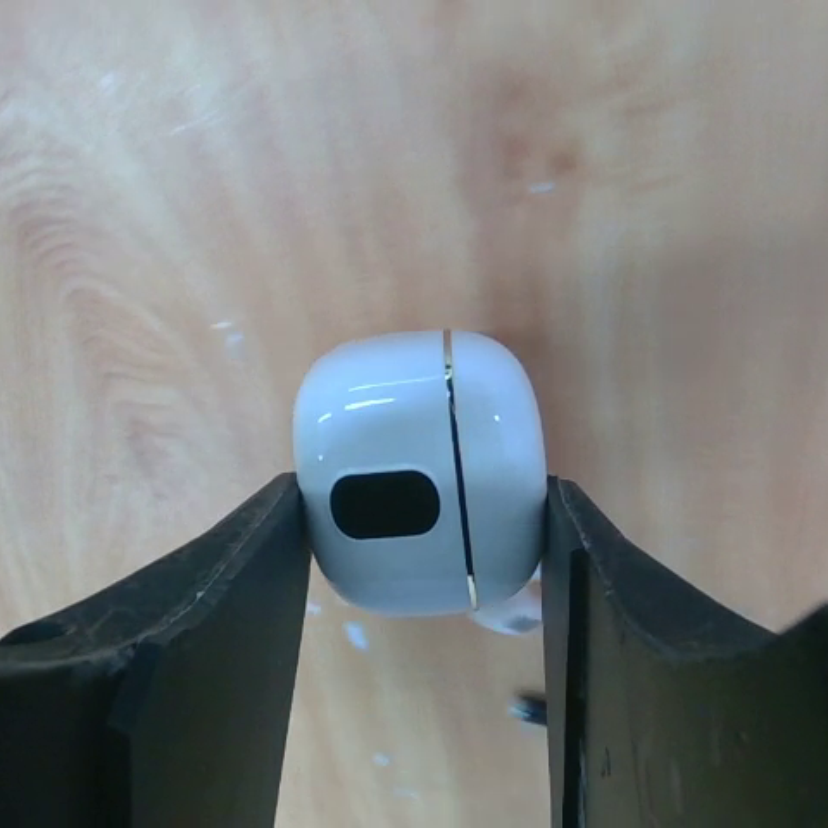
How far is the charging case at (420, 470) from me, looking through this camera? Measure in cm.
I'd estimate 12.5 cm.
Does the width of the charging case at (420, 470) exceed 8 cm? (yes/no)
No
